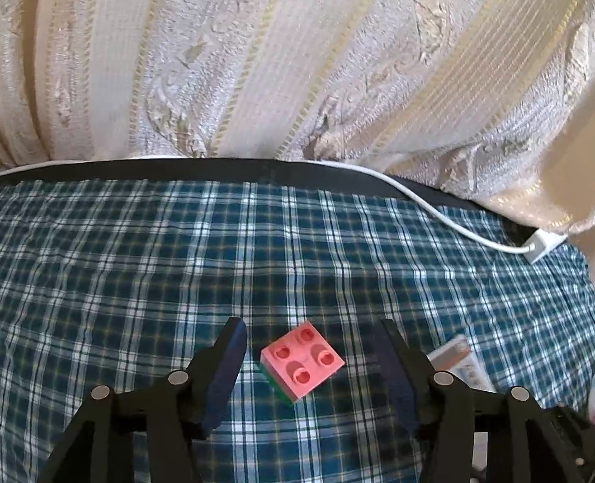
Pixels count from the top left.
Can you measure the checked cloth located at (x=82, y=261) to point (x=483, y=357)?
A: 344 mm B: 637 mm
A

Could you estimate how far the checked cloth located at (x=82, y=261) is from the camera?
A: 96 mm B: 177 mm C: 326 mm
B

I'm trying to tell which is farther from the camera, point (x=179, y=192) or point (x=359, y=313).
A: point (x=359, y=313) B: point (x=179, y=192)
B

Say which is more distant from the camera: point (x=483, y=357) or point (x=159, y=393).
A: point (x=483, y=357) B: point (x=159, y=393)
A

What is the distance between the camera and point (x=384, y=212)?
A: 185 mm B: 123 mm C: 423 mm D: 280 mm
D

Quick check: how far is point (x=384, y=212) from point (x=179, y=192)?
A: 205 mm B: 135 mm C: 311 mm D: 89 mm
A

